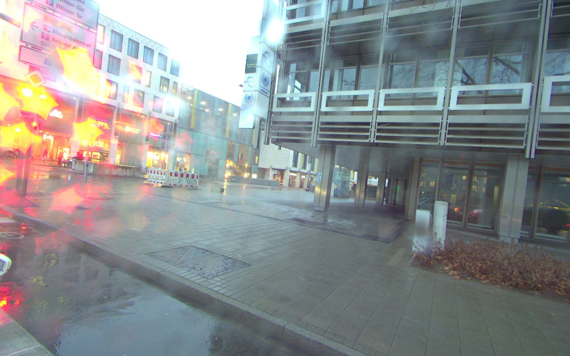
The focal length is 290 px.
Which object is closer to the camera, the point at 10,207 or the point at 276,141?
the point at 10,207

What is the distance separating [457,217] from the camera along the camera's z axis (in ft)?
45.5

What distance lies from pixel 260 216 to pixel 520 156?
964cm

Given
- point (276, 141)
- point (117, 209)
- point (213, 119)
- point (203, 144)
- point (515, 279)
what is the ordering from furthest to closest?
1. point (213, 119)
2. point (203, 144)
3. point (276, 141)
4. point (117, 209)
5. point (515, 279)

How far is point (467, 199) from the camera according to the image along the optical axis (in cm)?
1370

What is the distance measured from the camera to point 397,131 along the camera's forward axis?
12.3m

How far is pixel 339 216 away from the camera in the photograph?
12983 millimetres

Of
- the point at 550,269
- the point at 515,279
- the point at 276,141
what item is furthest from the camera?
the point at 276,141

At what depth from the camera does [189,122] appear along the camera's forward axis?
196 feet

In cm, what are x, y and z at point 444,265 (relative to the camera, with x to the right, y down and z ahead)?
(341, 165, 631)

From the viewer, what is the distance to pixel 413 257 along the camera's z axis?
22.3 ft

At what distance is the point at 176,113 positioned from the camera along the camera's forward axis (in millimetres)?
53247

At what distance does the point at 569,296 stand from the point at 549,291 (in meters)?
0.31

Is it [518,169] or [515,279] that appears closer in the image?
[515,279]

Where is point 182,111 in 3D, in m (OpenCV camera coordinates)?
(-20.62, -14.32, 58.27)

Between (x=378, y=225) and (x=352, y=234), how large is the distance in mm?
3155

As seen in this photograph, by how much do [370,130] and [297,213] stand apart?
4469 millimetres

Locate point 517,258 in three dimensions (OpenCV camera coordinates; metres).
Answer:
(4.40, 1.33, 5.59)

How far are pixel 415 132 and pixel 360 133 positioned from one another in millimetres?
2226

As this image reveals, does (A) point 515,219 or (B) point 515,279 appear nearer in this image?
(B) point 515,279

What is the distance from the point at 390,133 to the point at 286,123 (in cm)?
537

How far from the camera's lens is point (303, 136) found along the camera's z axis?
1428 centimetres

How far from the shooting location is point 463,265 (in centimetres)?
572
